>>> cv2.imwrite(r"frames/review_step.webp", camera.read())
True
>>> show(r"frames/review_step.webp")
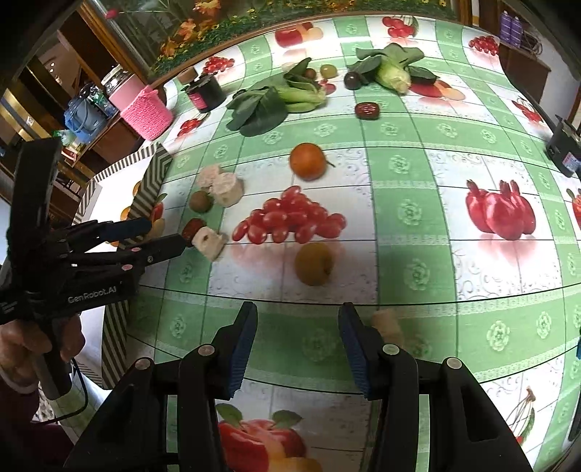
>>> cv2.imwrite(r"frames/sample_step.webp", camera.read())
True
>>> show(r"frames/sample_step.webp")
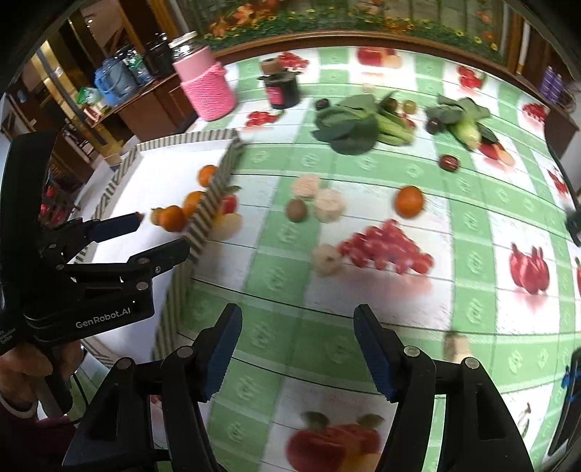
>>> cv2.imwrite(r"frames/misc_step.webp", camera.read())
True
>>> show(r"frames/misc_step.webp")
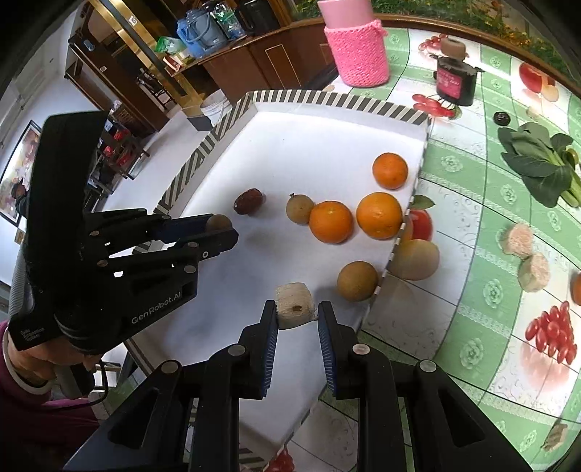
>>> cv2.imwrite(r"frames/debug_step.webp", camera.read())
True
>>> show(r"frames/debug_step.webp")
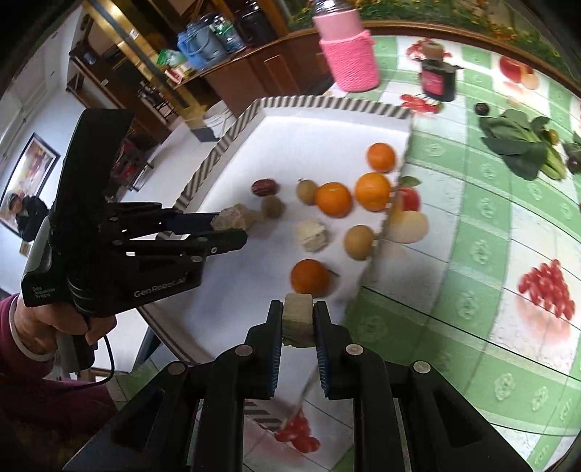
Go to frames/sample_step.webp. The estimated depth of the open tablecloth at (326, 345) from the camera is 6.7 inches.
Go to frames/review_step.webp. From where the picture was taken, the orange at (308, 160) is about 6.5 inches away.
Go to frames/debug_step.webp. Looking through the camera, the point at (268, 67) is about 37.6 inches away.
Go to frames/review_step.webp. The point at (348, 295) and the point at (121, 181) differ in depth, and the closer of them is the point at (348, 295).
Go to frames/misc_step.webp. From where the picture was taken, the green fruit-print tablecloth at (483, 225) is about 5.4 inches away.
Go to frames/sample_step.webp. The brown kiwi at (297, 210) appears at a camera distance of 8.2 inches.
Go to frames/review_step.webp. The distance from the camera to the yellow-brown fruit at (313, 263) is 5.5 inches.
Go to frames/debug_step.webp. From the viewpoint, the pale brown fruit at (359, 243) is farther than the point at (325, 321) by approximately 2.6 inches.
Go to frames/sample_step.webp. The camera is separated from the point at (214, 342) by 3.2 inches.
